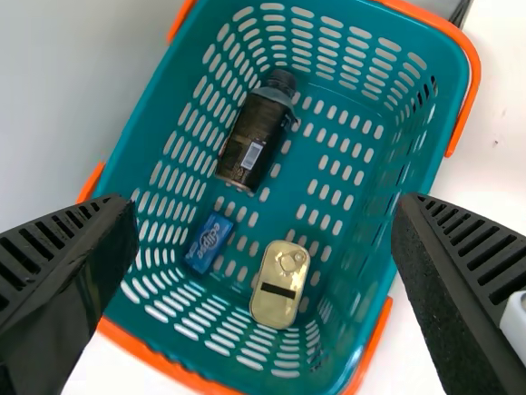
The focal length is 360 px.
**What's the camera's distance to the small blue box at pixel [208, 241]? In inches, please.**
18.3 in

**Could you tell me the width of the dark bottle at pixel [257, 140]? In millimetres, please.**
60 mm

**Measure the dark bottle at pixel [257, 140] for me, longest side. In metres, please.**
0.164 m

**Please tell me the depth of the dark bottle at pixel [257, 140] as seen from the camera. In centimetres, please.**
43.9 cm

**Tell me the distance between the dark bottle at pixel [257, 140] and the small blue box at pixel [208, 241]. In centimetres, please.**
15.0 cm

